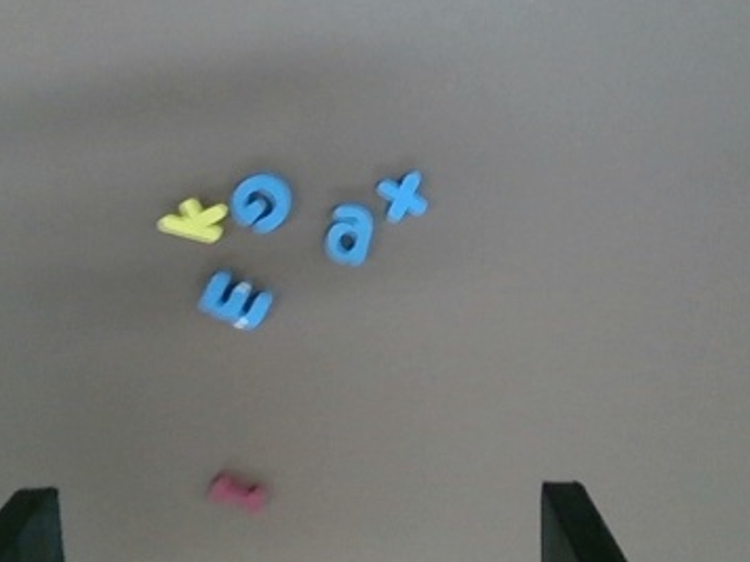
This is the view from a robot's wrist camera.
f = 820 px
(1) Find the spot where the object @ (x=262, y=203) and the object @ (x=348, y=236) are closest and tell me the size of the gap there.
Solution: around 2.4cm
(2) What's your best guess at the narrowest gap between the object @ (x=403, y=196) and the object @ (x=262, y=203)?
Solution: around 4.8cm
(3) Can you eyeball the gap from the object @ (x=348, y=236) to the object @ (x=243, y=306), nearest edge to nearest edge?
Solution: around 4.1cm
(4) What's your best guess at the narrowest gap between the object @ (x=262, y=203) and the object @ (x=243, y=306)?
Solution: around 2.9cm
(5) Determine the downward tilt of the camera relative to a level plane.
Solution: around 70°
